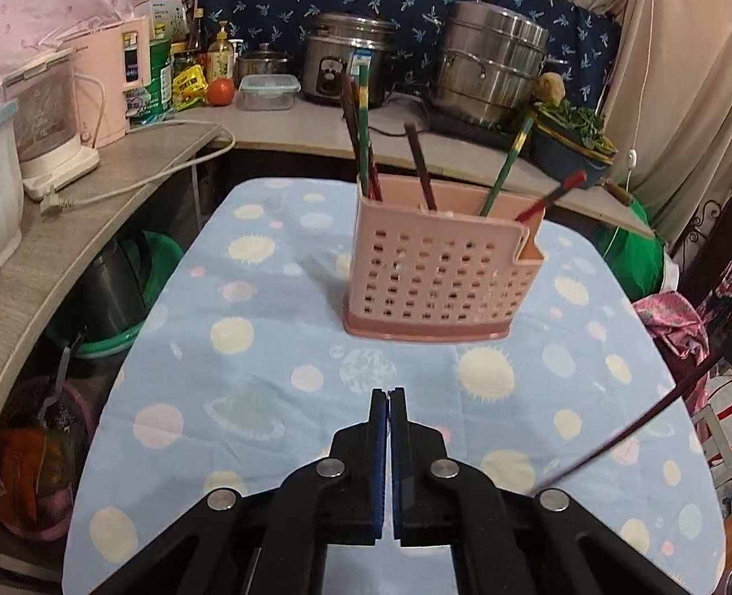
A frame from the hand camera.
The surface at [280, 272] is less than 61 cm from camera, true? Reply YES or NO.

YES.

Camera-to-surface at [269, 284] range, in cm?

38.9

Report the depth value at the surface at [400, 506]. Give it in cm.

6.8

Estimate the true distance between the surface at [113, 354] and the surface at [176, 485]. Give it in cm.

37.9

